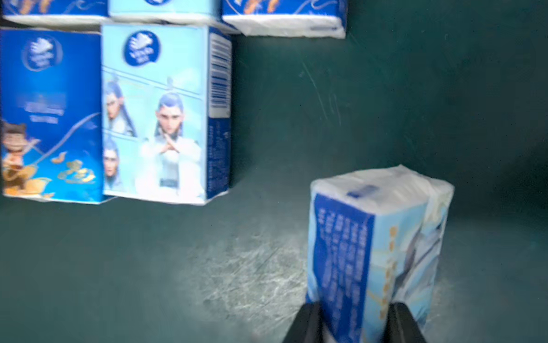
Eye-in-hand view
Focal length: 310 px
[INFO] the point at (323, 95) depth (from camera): 15 centimeters
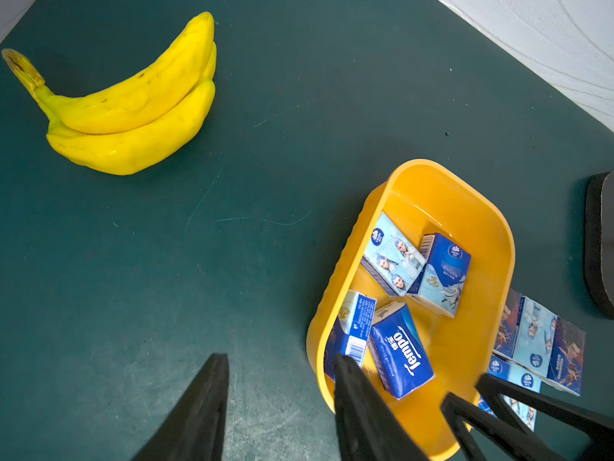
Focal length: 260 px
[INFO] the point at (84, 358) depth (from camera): 21 centimeters
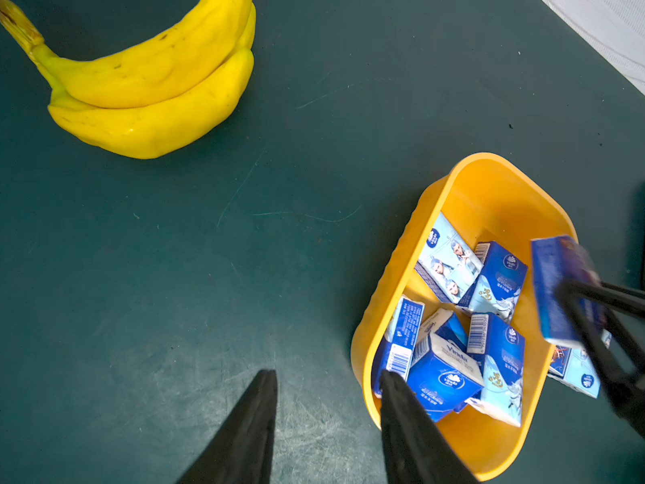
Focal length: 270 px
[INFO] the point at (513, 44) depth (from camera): 33 centimeters
